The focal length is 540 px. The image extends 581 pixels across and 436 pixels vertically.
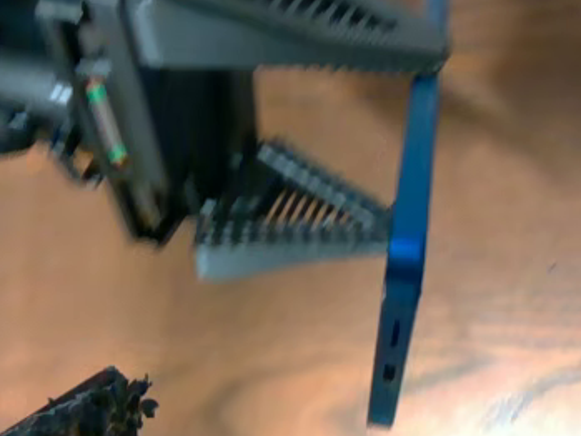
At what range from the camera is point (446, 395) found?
0.318m

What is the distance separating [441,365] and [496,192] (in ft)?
0.365

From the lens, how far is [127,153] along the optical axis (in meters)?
0.175

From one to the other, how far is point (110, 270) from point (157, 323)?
73mm

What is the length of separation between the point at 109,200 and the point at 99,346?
0.415 feet

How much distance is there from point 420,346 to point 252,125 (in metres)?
0.188

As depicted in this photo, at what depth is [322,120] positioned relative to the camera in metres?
0.393

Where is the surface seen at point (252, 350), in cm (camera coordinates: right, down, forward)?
(-2.6, 9.6, 40.0)

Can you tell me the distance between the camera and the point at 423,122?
12.6 centimetres

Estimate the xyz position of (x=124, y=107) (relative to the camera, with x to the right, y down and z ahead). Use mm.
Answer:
(-46, -31, 160)

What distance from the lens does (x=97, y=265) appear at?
501 millimetres

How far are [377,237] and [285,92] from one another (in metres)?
0.235

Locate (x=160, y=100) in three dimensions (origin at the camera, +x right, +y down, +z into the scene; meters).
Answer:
(-0.037, -0.034, 0.161)

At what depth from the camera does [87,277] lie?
506 mm

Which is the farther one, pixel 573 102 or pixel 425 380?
pixel 425 380

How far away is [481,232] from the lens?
1.046ft

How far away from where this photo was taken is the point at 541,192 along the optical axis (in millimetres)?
302

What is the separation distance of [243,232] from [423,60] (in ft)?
0.327

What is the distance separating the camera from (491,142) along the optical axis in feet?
1.057

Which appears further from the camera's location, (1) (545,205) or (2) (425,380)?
(2) (425,380)

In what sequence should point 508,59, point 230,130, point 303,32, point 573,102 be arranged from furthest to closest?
point 508,59, point 573,102, point 230,130, point 303,32

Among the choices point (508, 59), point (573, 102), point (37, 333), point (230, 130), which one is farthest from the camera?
point (37, 333)

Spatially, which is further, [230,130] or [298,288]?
[298,288]
